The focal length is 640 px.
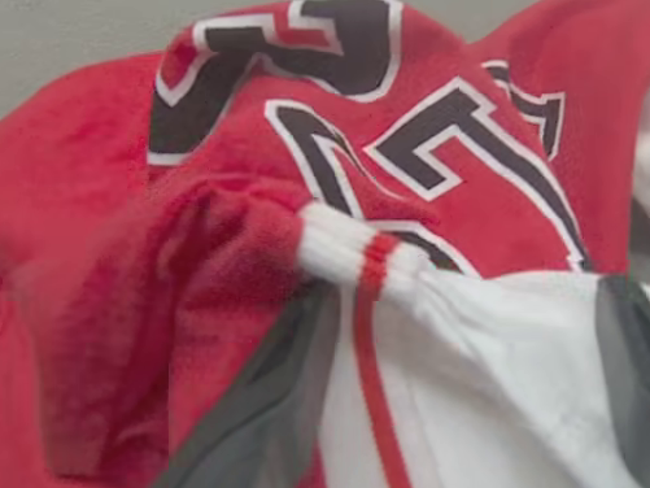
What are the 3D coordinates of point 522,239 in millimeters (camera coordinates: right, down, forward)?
(39, -1, 123)

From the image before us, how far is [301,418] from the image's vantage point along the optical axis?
0.088 m

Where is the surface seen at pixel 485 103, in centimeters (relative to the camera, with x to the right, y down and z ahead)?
(3.6, -3.2, 14.2)

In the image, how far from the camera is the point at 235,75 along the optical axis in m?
0.152

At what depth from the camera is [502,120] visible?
0.139 metres

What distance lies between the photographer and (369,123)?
14.4 centimetres

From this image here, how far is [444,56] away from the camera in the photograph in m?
0.148

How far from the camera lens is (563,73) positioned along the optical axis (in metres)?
0.155

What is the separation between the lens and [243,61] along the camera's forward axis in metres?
0.150

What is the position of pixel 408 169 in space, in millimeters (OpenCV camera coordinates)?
(18, -16, 136)

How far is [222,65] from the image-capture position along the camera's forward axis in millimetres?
151

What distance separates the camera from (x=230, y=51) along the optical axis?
0.488 ft
